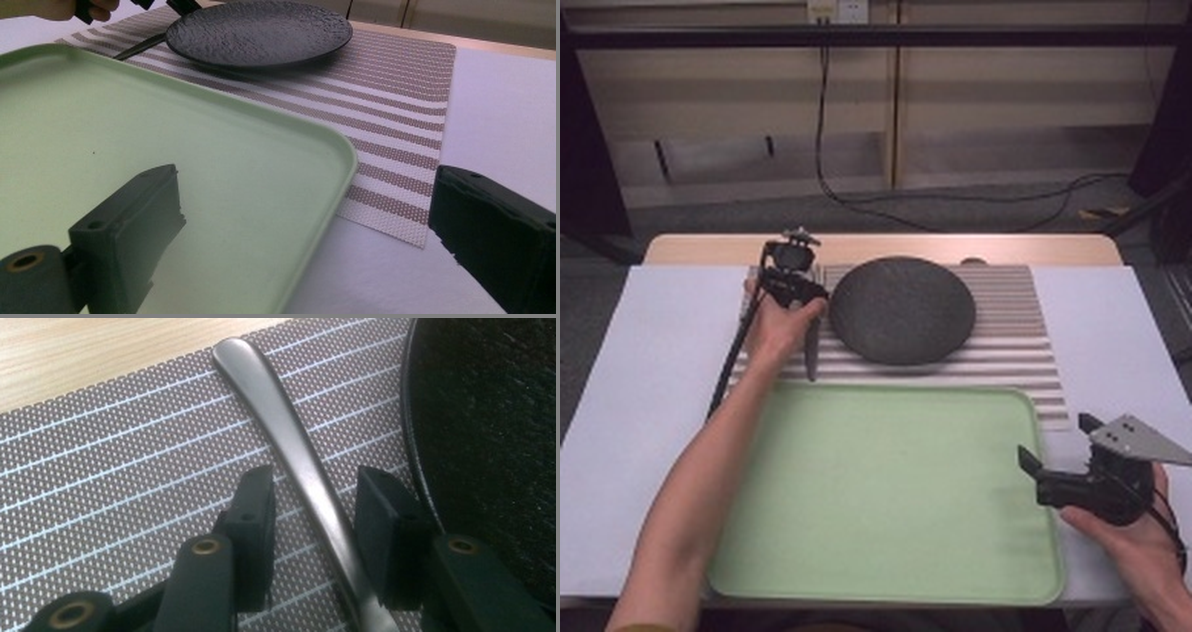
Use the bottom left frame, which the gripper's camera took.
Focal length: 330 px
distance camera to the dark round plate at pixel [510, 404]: 113mm
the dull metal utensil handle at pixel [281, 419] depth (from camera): 120mm
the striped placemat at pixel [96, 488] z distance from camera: 114mm
